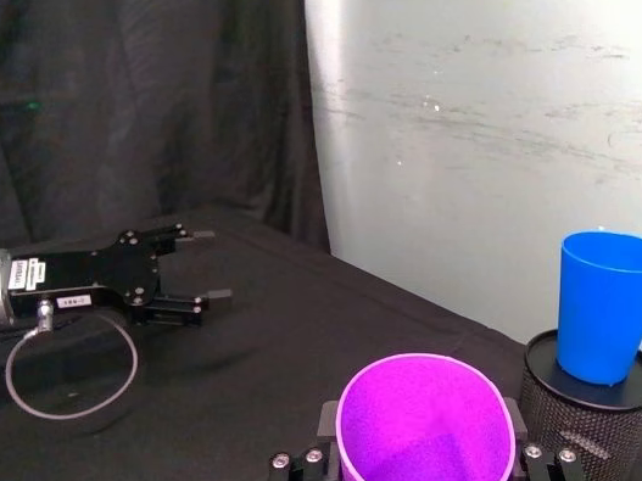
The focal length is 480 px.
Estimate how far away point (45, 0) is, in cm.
65.3
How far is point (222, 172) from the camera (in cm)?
86.0
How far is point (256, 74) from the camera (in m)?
0.847
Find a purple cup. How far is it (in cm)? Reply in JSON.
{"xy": [423, 423], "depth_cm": 16.6}
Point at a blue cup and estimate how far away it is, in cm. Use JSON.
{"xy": [614, 275], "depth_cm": 26.0}
